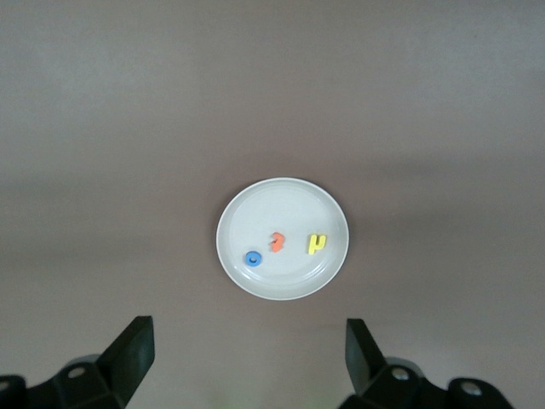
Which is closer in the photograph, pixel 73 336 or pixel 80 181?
pixel 80 181

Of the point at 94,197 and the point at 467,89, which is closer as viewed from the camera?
the point at 467,89

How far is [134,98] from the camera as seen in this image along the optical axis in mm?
452

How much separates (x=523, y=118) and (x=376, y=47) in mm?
240

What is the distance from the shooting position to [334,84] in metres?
0.453

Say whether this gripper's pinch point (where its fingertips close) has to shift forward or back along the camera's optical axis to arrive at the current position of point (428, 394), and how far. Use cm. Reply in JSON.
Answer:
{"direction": "back", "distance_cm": 6.3}

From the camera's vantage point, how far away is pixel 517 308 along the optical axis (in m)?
0.564

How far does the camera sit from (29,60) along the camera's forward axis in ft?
1.430

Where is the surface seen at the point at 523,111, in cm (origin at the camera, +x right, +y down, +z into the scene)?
(35.7, -13.6, 46.8)

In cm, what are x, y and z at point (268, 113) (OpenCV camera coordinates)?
(-0.8, -12.9, 46.2)

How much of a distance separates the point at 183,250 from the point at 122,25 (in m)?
0.325

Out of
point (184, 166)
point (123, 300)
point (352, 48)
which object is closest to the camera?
point (352, 48)

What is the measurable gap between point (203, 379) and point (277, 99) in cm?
50.2

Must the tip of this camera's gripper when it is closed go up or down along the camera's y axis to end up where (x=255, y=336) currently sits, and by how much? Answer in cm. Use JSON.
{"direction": "down", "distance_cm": 16.6}

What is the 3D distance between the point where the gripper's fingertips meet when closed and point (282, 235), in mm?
348

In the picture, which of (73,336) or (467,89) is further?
(73,336)

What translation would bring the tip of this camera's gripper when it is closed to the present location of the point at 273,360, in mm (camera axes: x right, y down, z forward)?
(9, 217, 423)

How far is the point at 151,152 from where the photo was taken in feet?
1.557

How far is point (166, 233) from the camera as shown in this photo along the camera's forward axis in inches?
20.16

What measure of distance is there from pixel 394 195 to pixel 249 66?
284 millimetres

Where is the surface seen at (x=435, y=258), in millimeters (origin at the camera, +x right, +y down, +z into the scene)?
(262, 86, 533)

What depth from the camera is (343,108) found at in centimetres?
46.2

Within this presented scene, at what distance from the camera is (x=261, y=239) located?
20.20 inches

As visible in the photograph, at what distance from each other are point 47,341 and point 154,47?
520mm

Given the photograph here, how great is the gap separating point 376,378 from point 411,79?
446mm

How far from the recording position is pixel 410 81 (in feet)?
1.488

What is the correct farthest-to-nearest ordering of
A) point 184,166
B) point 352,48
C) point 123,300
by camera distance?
point 123,300 > point 184,166 > point 352,48
